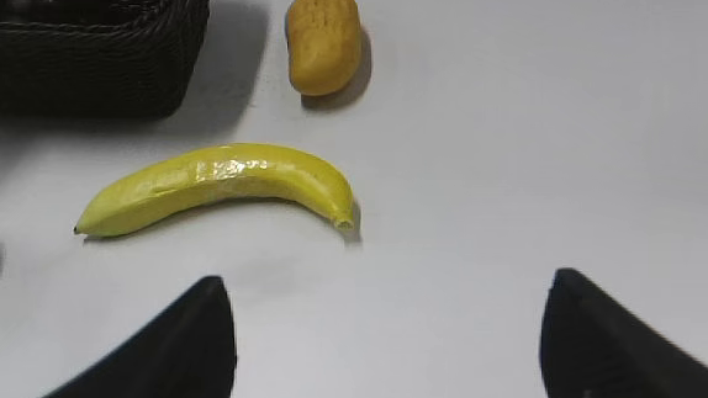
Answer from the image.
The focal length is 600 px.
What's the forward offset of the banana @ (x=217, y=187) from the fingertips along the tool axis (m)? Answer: 0.288 m
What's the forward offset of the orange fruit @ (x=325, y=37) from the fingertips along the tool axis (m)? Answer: 0.396 m
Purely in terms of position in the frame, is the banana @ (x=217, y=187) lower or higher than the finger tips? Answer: higher
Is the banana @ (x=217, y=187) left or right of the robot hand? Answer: left
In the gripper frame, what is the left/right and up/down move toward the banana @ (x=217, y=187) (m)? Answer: 0.115 m left; 0.095 m down
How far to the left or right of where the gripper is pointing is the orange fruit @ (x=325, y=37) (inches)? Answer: 1.8 in left
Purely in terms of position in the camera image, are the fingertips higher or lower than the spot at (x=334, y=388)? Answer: higher
